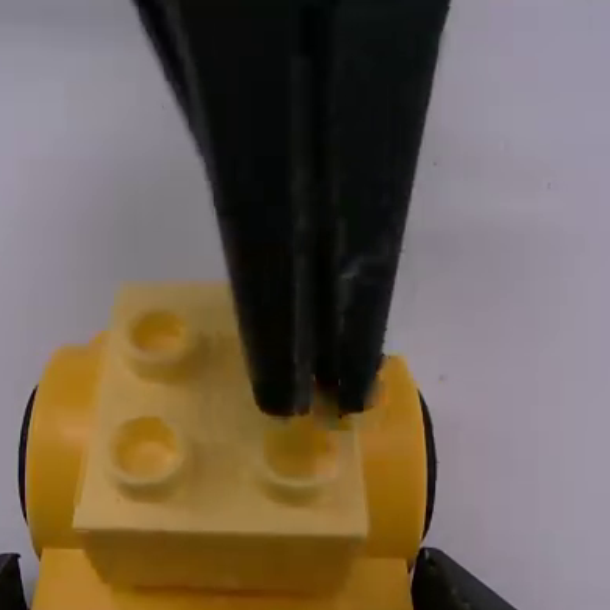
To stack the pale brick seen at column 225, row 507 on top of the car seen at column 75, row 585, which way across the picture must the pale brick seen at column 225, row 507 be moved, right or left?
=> Left
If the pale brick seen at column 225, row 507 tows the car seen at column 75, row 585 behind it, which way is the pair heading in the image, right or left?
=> Right
